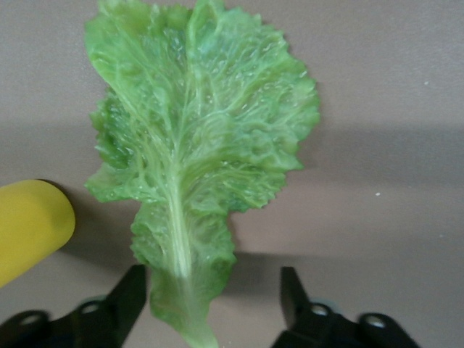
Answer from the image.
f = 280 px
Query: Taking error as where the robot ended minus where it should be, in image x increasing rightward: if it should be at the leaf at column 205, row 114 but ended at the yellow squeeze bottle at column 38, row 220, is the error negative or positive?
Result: Negative
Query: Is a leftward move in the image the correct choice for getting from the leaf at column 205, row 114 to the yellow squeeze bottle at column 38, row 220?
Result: Yes
